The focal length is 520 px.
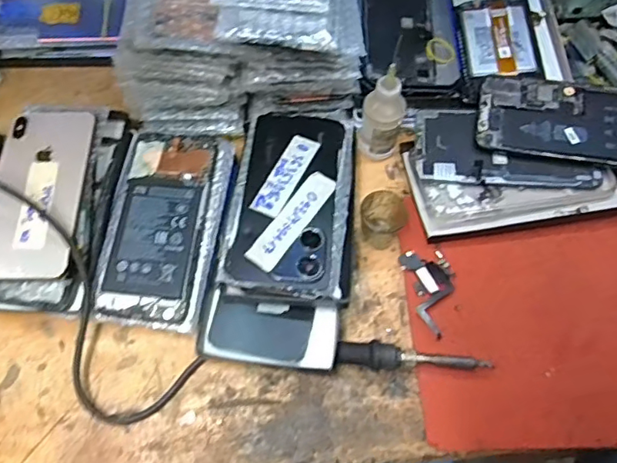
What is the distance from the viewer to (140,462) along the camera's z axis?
38.3cm

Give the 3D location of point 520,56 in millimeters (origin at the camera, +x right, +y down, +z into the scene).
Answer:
(197, -164, 491)

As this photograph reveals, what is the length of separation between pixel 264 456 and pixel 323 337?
94 millimetres

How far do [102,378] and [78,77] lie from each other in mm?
313

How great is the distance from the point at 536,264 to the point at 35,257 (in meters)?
0.40

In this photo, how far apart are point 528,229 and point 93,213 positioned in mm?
366

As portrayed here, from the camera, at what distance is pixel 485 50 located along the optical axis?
1.627ft

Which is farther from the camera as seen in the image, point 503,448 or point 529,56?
point 529,56

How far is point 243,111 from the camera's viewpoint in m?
0.48

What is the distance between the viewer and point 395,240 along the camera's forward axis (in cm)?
45.7

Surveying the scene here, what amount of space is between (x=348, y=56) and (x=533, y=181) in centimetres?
19.2

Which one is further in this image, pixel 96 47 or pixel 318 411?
pixel 96 47

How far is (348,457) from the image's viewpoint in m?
0.39

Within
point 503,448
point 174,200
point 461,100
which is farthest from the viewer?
point 461,100

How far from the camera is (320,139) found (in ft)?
1.46

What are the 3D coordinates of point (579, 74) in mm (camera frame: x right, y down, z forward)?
(264, -154, 517)

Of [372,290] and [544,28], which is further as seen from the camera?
[544,28]

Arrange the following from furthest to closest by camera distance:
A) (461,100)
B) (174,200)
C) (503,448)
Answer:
(461,100)
(174,200)
(503,448)

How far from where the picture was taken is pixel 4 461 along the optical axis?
38.3cm

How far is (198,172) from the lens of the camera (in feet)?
1.45

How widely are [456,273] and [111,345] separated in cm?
28.4

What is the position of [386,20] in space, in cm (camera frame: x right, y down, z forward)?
(7.6, -20.6, 50.3)

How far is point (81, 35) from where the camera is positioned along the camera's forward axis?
0.51m
